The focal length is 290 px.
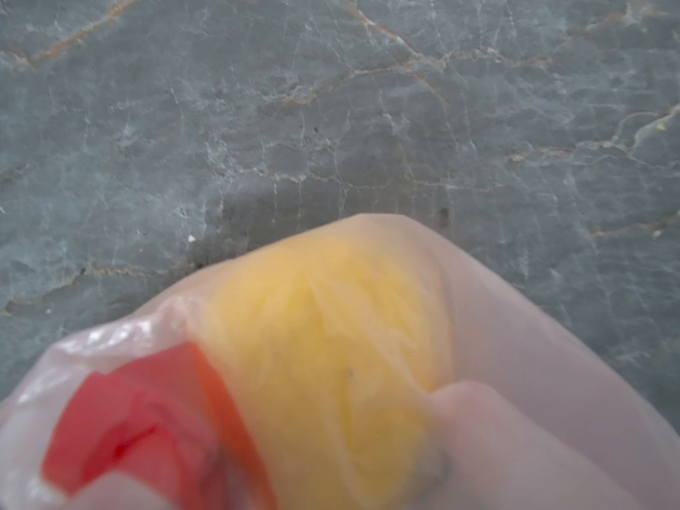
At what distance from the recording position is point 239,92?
0.461ft

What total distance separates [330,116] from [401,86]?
38mm

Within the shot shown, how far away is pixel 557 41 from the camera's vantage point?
14.9 cm

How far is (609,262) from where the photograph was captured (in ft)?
0.421

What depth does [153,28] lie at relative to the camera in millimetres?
147

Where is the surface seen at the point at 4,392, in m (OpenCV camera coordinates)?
(-0.141, 0.054, 0.114)

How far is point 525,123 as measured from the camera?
14.0 centimetres

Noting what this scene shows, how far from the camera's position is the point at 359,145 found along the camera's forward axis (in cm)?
13.6

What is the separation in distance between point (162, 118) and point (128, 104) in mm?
20

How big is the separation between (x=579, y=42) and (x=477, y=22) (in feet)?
0.169

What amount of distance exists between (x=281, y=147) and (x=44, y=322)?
0.414 ft

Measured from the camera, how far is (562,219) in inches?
5.18

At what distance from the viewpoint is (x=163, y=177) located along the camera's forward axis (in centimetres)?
13.2

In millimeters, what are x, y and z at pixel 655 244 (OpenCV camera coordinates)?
(137, -4, 130)

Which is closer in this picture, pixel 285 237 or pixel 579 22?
pixel 285 237

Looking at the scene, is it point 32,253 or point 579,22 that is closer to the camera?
point 32,253

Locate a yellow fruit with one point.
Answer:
[328, 330]
